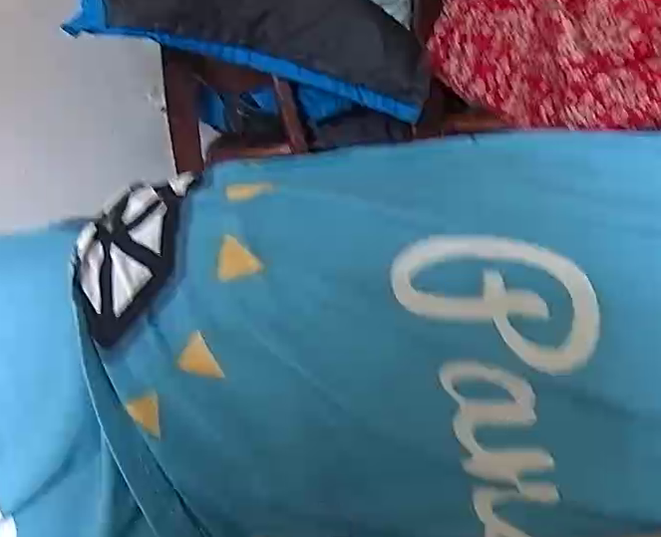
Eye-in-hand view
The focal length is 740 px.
- How far does the spot at 573,465 lie from the point of view of this shot (metres)? Reply in plain English.
- 0.297 m, roughly.
- Need to know how much deeper the spot at 23,128 is than the spot at 370,502. Answer in metres. Reply in plain English.
- Just about 0.928 m.
- Between the spot at 23,128 and the spot at 370,502, how far is it (metres)? Reply in plain English.
- I get 1.148 m.
- Check whether the spot at 395,416 lies at a greater depth than the spot at 18,83.
- no
- Which is nearest the camera out of the spot at 625,88 and the spot at 177,384? Reply in plain English.
- The spot at 177,384 is the nearer one.
- Distance from the spot at 177,384 to the spot at 625,88 (metres)? Reply in plain English.
- roughly 0.846 m
